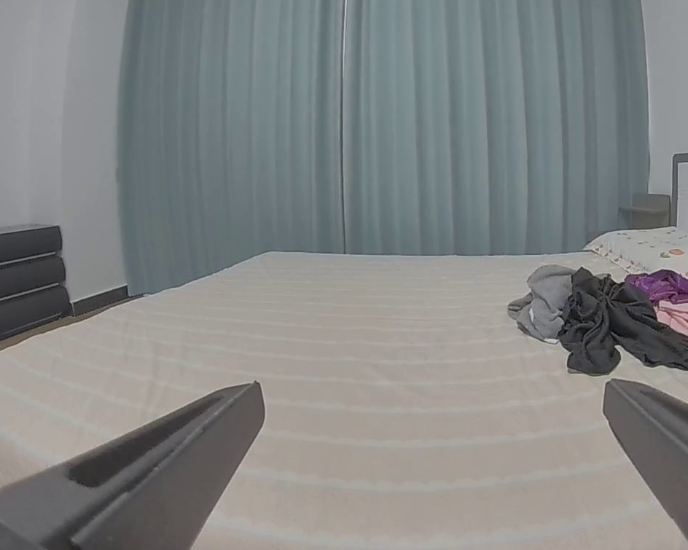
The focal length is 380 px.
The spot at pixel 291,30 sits one hundred eighty-nine centimetres from the camera.
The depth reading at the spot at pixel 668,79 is one hundred twenty-one centimetres.
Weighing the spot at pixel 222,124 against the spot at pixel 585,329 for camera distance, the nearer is the spot at pixel 585,329.
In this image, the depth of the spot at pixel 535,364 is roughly sixty-two centimetres.
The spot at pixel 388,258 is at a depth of one hundred sixty-nine centimetres.
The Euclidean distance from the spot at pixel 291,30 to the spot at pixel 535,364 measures two hundred ten centimetres.
